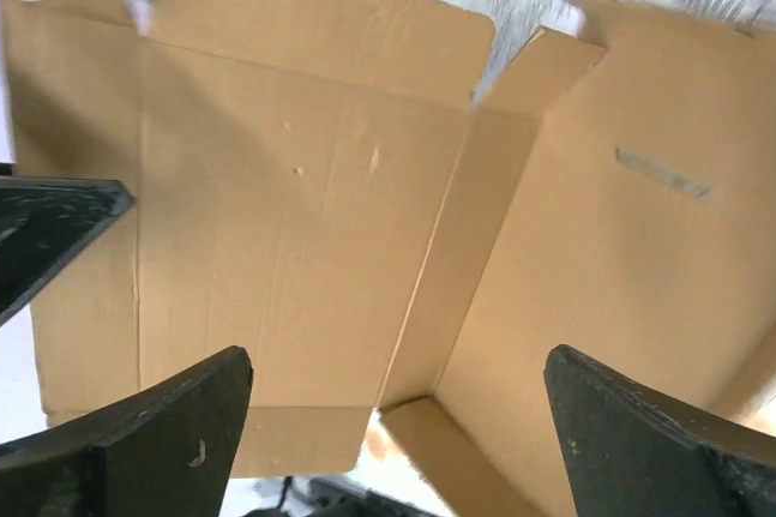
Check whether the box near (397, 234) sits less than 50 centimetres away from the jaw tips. Yes.
